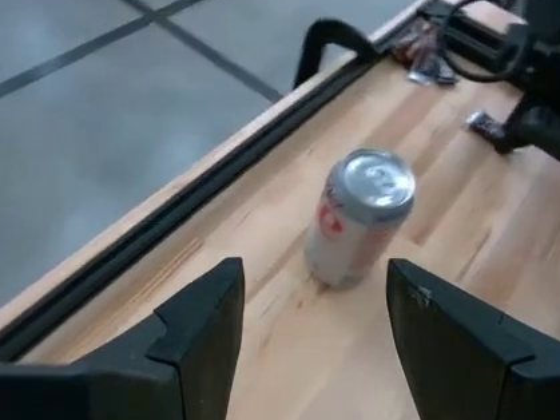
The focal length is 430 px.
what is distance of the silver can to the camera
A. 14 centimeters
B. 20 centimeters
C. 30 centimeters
C. 30 centimeters
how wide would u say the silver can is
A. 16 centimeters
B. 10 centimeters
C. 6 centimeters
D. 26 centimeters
C. 6 centimeters
